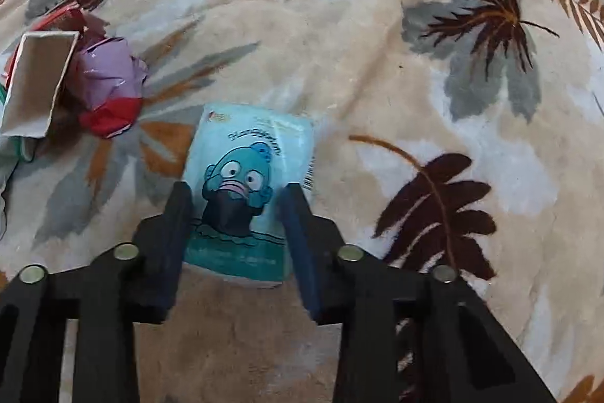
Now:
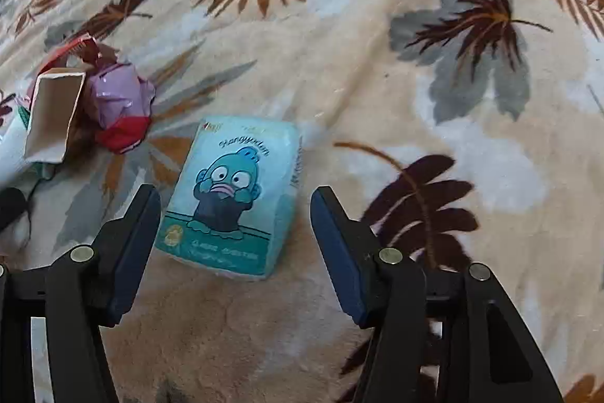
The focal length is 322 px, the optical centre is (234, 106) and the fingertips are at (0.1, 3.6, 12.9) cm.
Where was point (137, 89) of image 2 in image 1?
[129, 67]
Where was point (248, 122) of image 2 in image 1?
[260, 113]
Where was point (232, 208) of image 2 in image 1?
[243, 211]
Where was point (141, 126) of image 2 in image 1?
[132, 108]
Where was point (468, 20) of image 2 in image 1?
[480, 16]
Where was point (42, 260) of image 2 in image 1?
[28, 257]
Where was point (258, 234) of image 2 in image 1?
[272, 240]
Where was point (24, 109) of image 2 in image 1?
[1, 85]
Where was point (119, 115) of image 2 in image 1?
[108, 96]
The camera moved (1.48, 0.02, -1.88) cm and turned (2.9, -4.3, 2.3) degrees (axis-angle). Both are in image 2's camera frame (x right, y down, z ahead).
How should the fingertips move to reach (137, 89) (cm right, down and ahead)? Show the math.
In image 1: (129, 67)
Lens distortion: small
Corrected for the turn = (129, 67) rotated by (-2.9, 4.3, -2.3) degrees = (154, 88)
Parallax in x = 154 − 137 = 17 px
Pixels from centre = 154 − 234 = -80 px
Depth = (focal length × move right − pixels from centre × move ahead) ÷ parallax = (322 × 1.48 − (-80) × (-1.88)) ÷ 17 = (476.56 − 150.4) ÷ 17 = 326.16 ÷ 17 = 19.2 cm
Right of the camera ≈ -6.0 cm
Down from the camera ≈ -1.1 cm
Offset = (right, down, depth) − fingertips = (-6.0, -1.1, 19.2) − (0.1, 3.6, 12.9) = (-6.1, -4.7, 6.3) cm
Between the fingers? no
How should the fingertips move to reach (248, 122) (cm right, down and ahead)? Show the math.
In image 1: (260, 113)
Lens distortion: small
Corrected for the turn = (260, 113) rotated by (-2.9, 4.3, -2.3) degrees = (285, 128)
Parallax in x = 285 − 248 = 37 px
Pixels from centre = 285 − 234 = 51 px
Depth = (focal length × move right − pixels from centre × move ahead) ÷ parallax = (322 × 1.48 − 51 × (-1.88)) ÷ 37 = (476.56 − (-95.88)) ÷ 37 = 572.44 ÷ 37 = 15.5 cm
Right of the camera = (x − centre x) × depth ÷ focal length = (248 − 234) × 15.5 ÷ 322 = 0.7 cm
Down from the camera = (y − centre y) × depth ÷ focal length = (122 − 106) × 15.5 ÷ 322 = 0.8 cm
Offset = (right, down, depth) − fingertips = (0.7, 0.8, 15.5) − (0.1, 3.6, 12.9) = (0.6, -2.8, 2.6) cm
Between the fingers? no
